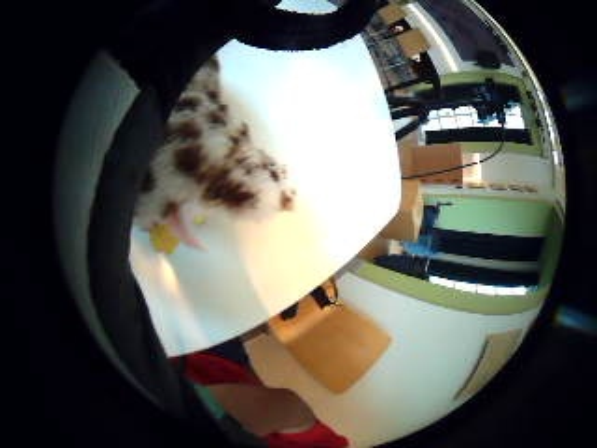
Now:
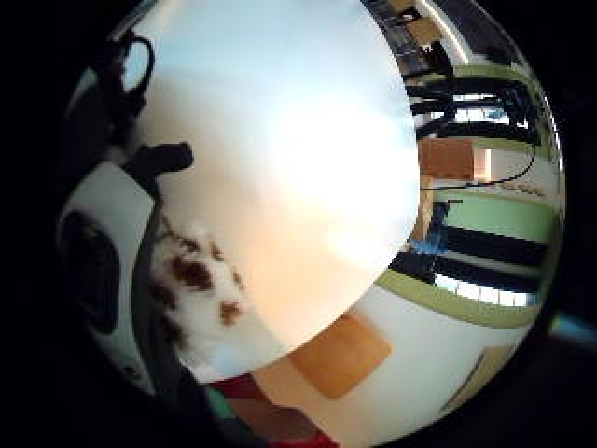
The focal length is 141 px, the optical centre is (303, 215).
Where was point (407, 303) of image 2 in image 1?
[402, 297]
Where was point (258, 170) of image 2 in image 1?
[297, 139]
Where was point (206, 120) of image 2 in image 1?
[275, 112]
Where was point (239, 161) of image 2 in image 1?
[289, 133]
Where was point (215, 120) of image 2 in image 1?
[279, 113]
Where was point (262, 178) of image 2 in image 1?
[298, 143]
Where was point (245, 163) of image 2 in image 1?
[292, 135]
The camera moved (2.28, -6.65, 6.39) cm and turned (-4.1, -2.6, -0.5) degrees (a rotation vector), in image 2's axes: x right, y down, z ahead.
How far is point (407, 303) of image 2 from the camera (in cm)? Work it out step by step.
Same point in image 1: (402, 297)
Lens distortion: too large to triangulate
Depth by eye ≈ 72.0 cm
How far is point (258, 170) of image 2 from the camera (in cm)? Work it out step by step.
Same point in image 1: (297, 139)
Lens distortion: too large to triangulate
Depth by eye ≈ 6.6 cm
